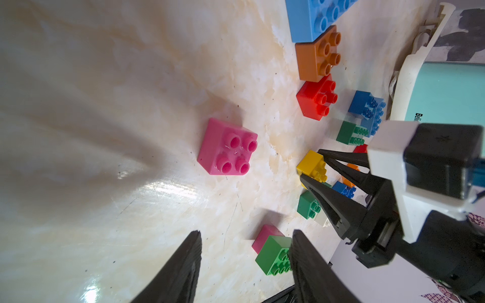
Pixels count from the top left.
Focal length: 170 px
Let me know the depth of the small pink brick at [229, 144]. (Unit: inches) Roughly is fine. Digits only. 4
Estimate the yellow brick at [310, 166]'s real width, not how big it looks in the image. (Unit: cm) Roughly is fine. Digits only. 3
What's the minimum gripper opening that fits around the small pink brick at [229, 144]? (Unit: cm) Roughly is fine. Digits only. 3
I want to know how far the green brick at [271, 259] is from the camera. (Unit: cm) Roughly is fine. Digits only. 18
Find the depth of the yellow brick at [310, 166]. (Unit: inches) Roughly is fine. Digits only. 8
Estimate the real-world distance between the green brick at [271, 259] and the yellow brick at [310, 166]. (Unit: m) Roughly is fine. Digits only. 0.11
